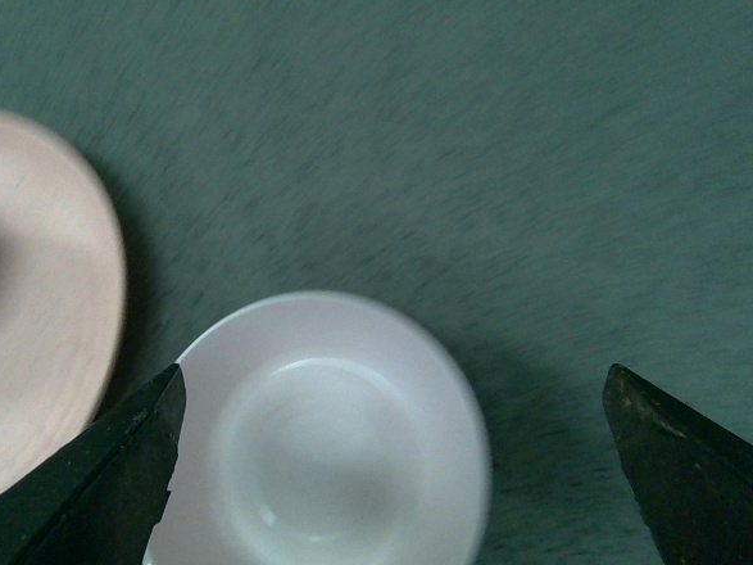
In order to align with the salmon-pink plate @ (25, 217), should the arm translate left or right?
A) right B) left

B)

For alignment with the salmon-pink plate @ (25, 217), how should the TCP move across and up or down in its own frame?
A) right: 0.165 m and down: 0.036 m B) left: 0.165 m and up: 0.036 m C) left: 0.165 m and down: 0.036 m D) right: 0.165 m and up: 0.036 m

C)

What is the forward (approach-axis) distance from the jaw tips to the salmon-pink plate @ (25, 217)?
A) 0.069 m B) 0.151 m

B)

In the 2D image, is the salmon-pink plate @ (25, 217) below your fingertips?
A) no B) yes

A)

